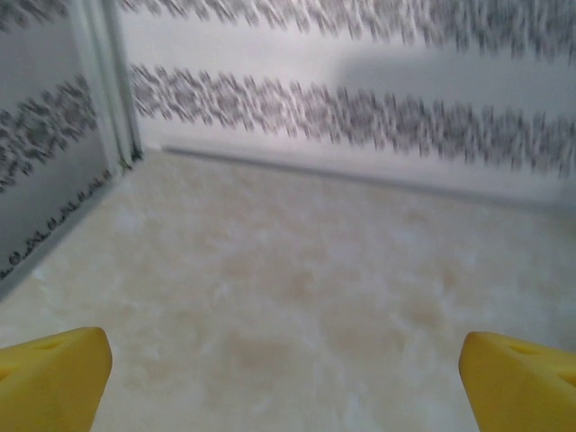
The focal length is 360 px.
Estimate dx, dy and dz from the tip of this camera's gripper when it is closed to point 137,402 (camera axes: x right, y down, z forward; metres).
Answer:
(-0.098, 0.090, 0.143)

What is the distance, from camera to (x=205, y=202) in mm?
416

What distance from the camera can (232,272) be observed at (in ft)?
1.094

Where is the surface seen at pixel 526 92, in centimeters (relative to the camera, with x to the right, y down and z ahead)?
(28.4, -14.7, 40.5)

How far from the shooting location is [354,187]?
46.3 cm

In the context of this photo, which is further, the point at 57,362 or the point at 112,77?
the point at 112,77

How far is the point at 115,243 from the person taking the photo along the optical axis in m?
0.352

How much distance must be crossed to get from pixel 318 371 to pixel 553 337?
210 mm

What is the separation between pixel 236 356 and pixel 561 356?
22.7 centimetres

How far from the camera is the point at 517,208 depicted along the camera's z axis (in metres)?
0.456

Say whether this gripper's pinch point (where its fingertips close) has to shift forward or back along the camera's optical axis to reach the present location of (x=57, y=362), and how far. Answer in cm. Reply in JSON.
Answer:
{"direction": "back", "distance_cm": 2.0}

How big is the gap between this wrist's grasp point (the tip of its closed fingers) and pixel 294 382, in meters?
0.182

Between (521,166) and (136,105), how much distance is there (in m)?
0.526

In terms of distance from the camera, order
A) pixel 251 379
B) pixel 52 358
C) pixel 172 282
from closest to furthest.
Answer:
pixel 52 358 → pixel 251 379 → pixel 172 282

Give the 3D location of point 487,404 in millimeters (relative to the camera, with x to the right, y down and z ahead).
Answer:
(49, 44, 83)

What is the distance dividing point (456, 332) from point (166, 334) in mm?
240

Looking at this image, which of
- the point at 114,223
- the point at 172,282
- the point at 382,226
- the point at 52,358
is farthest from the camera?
the point at 382,226

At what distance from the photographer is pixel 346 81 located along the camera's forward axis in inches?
16.99

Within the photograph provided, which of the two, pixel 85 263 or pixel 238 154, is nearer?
pixel 85 263

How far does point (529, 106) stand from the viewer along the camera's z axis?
0.413 meters

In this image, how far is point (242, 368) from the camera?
0.854 ft

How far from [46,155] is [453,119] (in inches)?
19.06

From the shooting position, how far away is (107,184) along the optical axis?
50.3 centimetres

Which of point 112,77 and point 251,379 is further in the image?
point 112,77

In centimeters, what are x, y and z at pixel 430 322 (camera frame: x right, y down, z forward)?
(12.8, 8.9, 30.4)

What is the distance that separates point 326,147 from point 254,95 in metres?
0.118

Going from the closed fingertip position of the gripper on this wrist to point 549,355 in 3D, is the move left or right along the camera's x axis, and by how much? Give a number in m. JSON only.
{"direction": "right", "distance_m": 0.057}
